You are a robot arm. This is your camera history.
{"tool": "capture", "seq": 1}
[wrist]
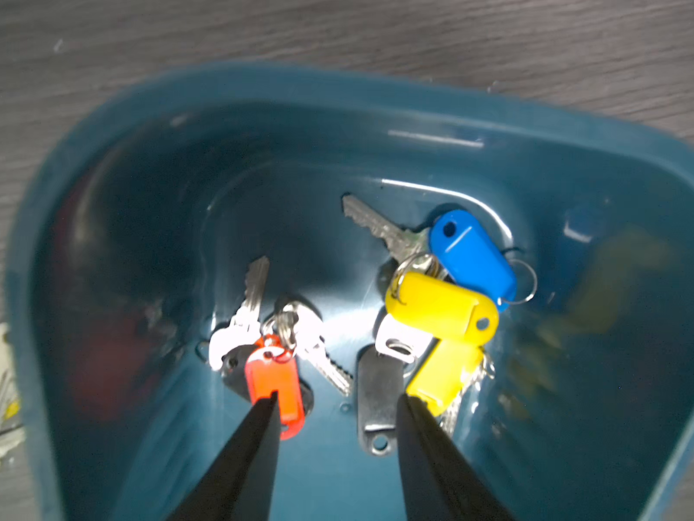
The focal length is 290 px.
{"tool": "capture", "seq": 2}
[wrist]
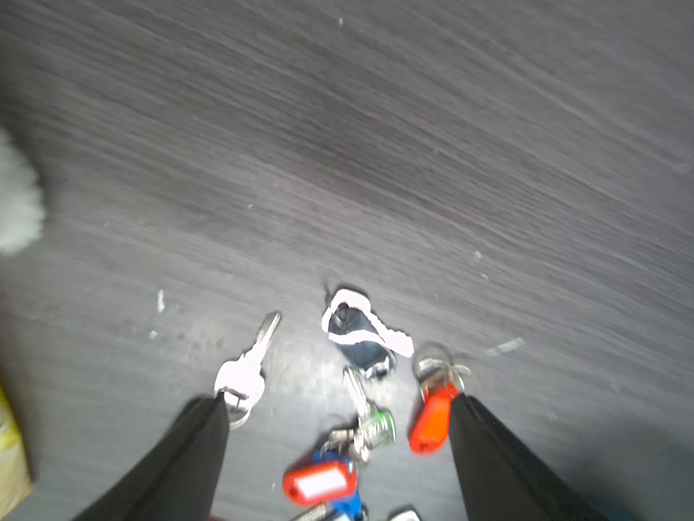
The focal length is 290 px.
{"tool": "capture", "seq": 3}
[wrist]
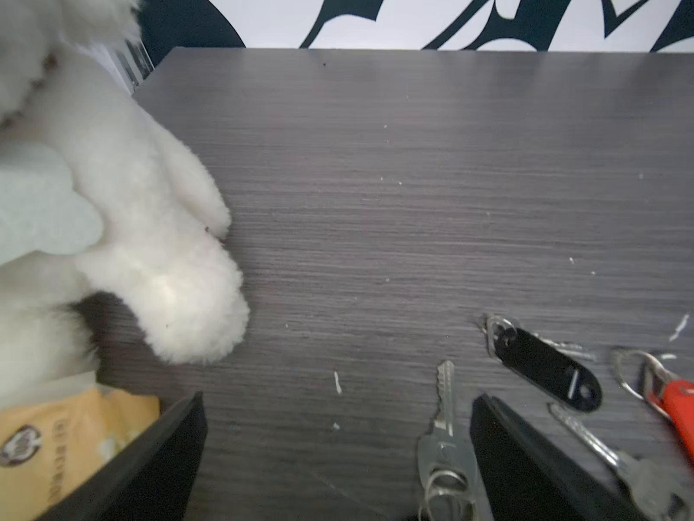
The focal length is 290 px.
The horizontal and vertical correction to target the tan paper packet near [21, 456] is 98 mm left and 7 mm down.
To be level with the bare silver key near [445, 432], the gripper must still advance 20 mm.
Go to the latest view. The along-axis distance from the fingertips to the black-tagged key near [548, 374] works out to 39 mm.
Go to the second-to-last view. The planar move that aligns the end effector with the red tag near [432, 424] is 58 mm right and 70 mm down.
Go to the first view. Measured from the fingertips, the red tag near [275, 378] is 41 mm away.
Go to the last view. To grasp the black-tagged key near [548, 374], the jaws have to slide right.
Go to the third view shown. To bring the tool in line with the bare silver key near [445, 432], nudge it right.
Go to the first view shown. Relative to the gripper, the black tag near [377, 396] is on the right.
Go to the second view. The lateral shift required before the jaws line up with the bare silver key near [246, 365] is 44 mm left.
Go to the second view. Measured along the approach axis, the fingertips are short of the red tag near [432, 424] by 45 mm.
